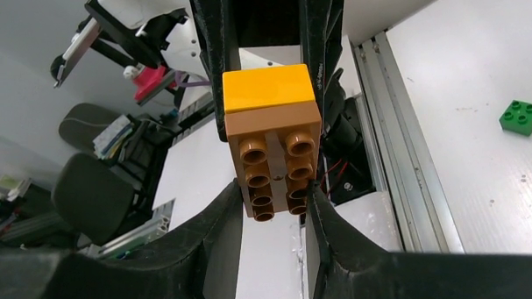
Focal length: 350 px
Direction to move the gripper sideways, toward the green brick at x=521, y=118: right.
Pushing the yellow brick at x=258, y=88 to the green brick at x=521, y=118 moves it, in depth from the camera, farther
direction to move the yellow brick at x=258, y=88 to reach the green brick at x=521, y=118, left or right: right
